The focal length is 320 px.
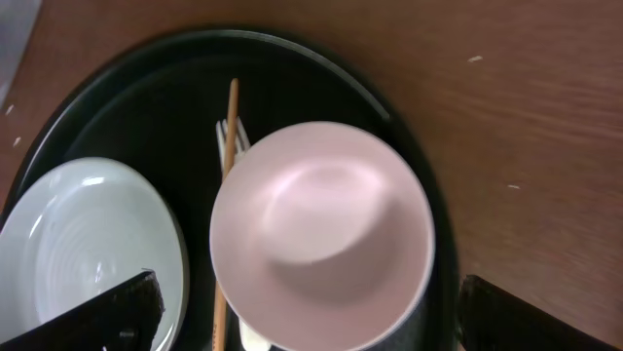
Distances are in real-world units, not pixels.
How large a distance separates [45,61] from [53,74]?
21 mm

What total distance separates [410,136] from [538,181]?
0.265 ft

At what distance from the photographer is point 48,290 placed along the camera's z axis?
267 mm

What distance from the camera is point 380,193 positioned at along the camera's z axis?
7.30 inches

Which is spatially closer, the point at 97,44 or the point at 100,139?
the point at 100,139

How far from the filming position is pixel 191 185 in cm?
24.6

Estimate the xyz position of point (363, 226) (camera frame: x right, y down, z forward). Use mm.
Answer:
(35, 33, 200)

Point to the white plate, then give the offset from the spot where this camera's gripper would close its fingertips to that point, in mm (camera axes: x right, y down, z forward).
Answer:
(84, 243), offset (-190, 23, 170)

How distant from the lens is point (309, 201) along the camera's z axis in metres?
0.206

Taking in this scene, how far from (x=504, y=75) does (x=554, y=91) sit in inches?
1.15

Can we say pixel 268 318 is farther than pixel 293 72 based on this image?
No

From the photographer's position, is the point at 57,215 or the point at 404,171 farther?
the point at 57,215

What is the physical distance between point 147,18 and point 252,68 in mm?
134

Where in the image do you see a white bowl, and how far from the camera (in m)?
(321, 234), 0.204 m

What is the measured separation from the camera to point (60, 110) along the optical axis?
0.897 feet

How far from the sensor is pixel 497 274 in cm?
18.4

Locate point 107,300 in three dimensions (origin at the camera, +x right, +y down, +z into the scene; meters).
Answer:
(-0.046, 0.029, 0.072)

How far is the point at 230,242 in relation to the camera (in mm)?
185

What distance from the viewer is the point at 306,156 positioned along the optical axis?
0.187m
